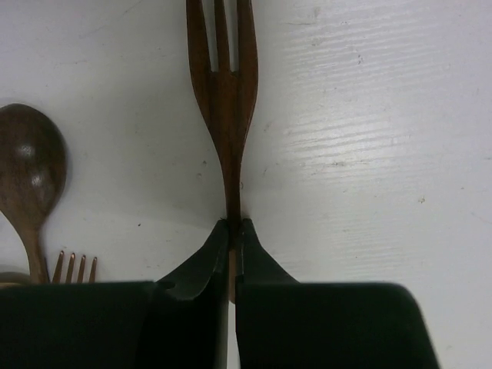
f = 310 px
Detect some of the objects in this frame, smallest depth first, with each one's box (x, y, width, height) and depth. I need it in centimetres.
1. copper metal fork: [187, 0, 71, 301], 11.3 cm
2. brown wooden spoon: [0, 104, 66, 179], 12.1 cm
3. copper metal fork: [52, 251, 45, 33], 17.0 cm

